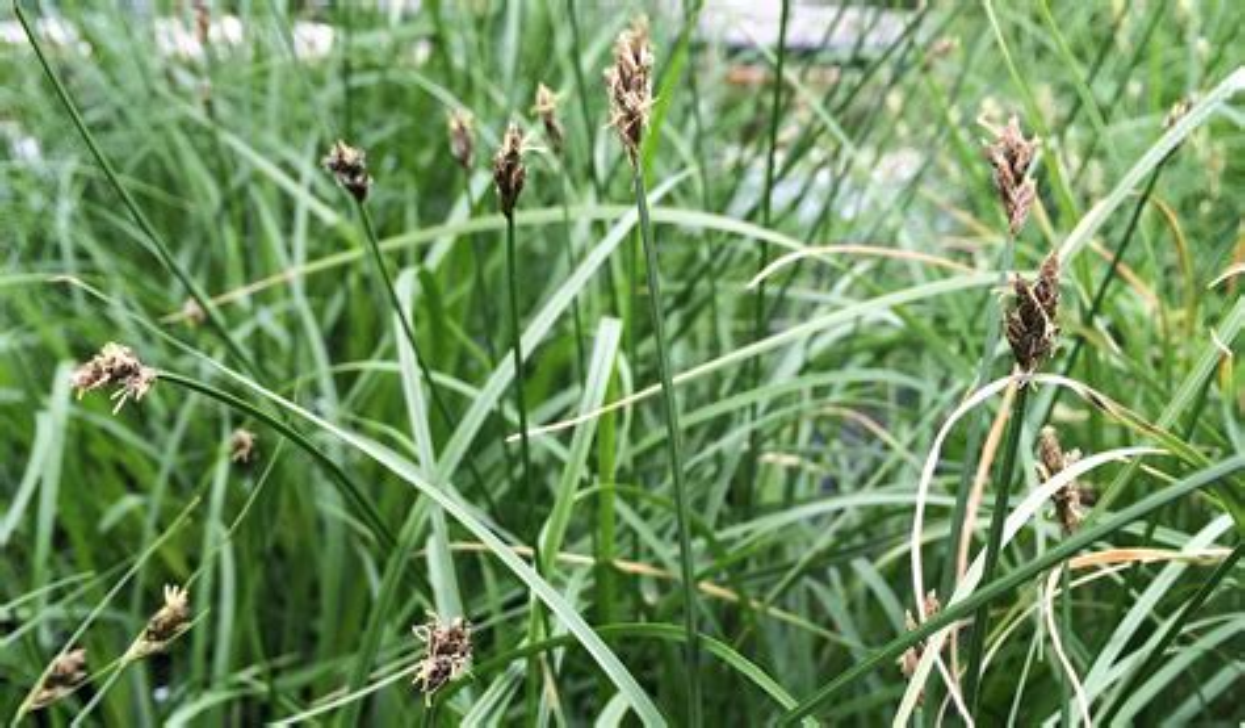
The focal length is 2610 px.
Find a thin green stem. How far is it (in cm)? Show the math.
Position in the image: (671, 448)
Edge pixels: (634, 164), (697, 721)
Span in pixels = sqrt((697 - 634)**2 + (721 - 164)**2) = 561 px
Real span ~ 10.0 cm
Distance = focal length * real span / span in pixels = 2610 * 10.0 / 561 = 46.5 cm
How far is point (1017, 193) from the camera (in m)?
0.438
